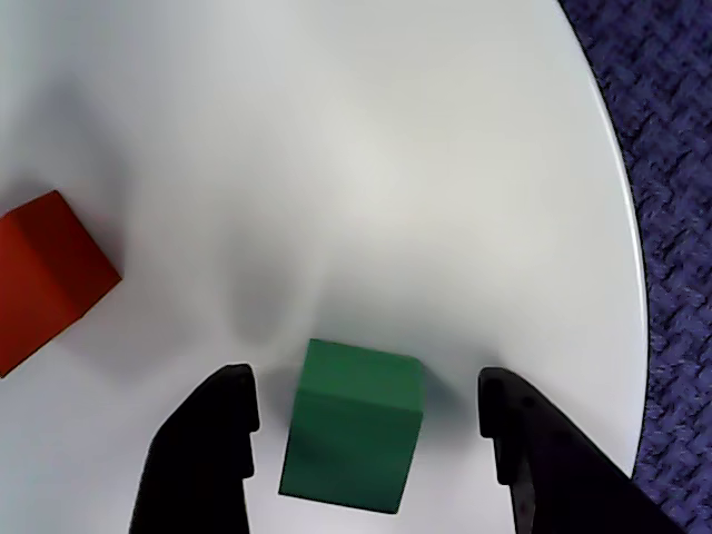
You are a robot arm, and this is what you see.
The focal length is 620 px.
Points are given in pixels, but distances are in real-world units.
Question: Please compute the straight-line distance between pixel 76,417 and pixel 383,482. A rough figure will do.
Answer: The distance of pixel 76,417 from pixel 383,482 is about 66mm.

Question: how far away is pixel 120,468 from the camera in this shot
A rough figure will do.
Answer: Pixel 120,468 has a depth from the camera of 112mm.

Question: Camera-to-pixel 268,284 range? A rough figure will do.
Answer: Pixel 268,284 is at a depth of 104mm.

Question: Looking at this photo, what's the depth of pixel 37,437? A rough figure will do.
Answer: From the lens, pixel 37,437 is about 107mm away.

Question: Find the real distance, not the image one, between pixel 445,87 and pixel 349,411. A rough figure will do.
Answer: The real-world distance between pixel 445,87 and pixel 349,411 is approximately 53mm.

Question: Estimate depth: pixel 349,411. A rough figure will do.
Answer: Along the camera's viewing axis, pixel 349,411 is 95mm out.

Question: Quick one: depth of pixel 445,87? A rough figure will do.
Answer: The image puts pixel 445,87 at a depth of 92mm.

